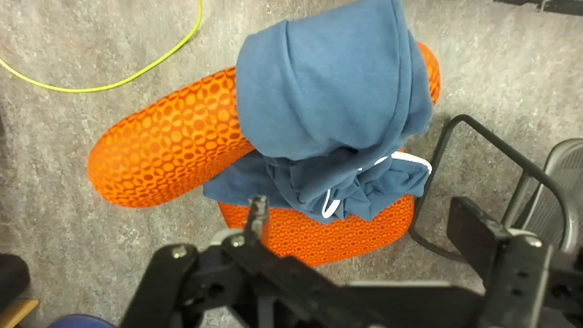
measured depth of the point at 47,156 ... 141.3 centimetres.
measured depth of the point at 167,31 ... 123.4 centimetres.
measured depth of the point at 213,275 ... 11.2 centimetres.
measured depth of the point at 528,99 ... 126.2 centimetres.
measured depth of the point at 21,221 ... 151.3 centimetres.
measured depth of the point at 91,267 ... 157.8 centimetres.
